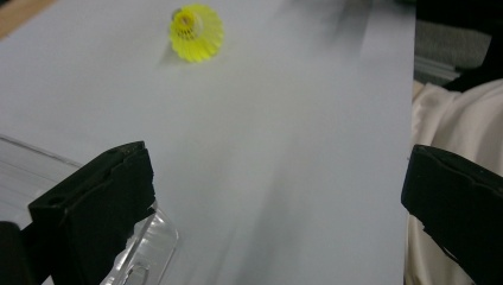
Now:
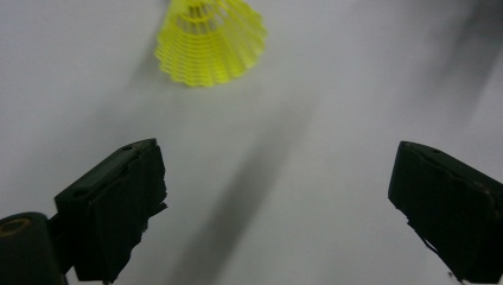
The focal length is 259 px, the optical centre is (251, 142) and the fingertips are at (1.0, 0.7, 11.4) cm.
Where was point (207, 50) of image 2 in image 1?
[195, 46]
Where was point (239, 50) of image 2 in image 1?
[212, 40]
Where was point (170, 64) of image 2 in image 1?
[177, 50]
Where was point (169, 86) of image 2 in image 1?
[179, 62]
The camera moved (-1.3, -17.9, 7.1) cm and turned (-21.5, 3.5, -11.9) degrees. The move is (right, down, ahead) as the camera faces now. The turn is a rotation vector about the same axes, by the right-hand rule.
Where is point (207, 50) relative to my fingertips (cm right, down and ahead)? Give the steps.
Match in image 1: (195, 46)
Lens distortion: small
Without the rotation = (195, 46) rotated by (21.5, -3.5, 11.9) degrees = (200, -108)
Disparity in y = -108 - 50 = -158 px
Pixels from centre = -108 - 142 = -250 px
Depth = (focal length · move down - pixels from centre · move ahead) / disparity = (259 · (-17.9) - (-250) · 7.1) / (-158) = (-4636.1 - (-1775)) / (-158) = -2861.1 / (-158) = 18.1 cm
Right of the camera = (x - centre x) · depth / focal length = (207 - 251) · 18.1 / 259 = -3.1 cm
Down from the camera = (y - centre y) · depth / focal length = (50 - 142) · 18.1 / 259 = -6.4 cm
From the fingertips = (right, down, depth) - fingertips = (-3.1, -6.4, 18.1) - (1.0, 0.7, 11.4) = (-4.1, -7.1, 6.7) cm
Would closing now pinch that exact spot? no
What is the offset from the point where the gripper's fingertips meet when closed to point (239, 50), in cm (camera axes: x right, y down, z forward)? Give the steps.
Match in image 1: (212, 40)
Lens distortion: small
Without the rotation = (212, 40) rotated by (21.5, -3.5, 11.9) degrees = (223, -111)
Disparity in y = -111 - 50 = -161 px
Pixels from centre = -111 - 142 = -253 px
Depth = (focal length · move down - pixels from centre · move ahead) / disparity = (259 · (-17.9) - (-253) · 7.1) / (-161) = (-4636.1 - (-1796.3)) / (-161) = -2839.8 / (-161) = 17.6 cm
Right of the camera = (x - centre x) · depth / focal length = (239 - 251) · 17.6 / 259 = -0.8 cm
Down from the camera = (y - centre y) · depth / focal length = (50 - 142) · 17.6 / 259 = -6.3 cm
From the fingertips = (right, down, depth) - fingertips = (-0.8, -6.3, 17.6) - (1.0, 0.7, 11.4) = (-1.8, -7.0, 6.2) cm
Would closing now pinch that exact spot? no
